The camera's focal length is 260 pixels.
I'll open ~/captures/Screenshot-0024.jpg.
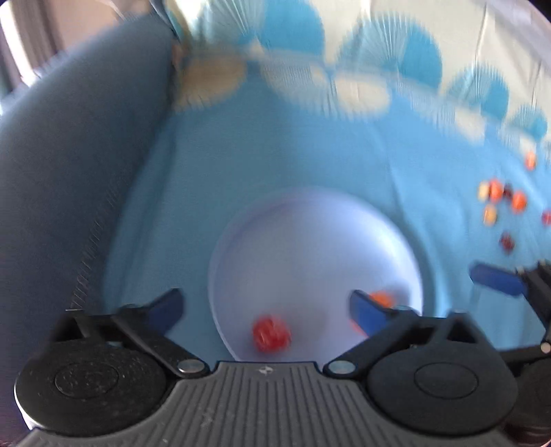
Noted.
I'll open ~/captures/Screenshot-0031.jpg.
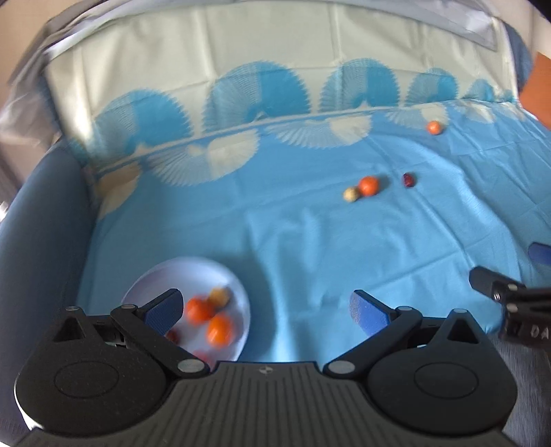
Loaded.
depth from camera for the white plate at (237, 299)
31.7cm

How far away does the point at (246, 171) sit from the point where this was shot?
51.0cm

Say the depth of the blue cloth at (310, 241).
38.1cm

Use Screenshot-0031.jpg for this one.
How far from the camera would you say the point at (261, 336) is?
29.4cm

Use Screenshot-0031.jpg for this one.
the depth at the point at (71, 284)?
35.1cm

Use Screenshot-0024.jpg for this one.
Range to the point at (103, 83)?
21.0cm

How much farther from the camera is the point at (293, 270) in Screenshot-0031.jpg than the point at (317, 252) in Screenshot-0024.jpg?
10.7cm

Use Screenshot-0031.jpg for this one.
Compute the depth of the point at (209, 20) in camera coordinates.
41.0cm

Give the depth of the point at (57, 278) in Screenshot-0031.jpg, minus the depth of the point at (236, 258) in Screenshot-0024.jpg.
10.0cm

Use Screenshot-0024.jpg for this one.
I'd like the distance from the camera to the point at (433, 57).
38.4cm

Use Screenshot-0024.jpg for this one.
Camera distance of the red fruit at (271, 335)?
18.6cm

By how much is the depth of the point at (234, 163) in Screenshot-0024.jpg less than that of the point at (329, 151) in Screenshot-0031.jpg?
21.3cm

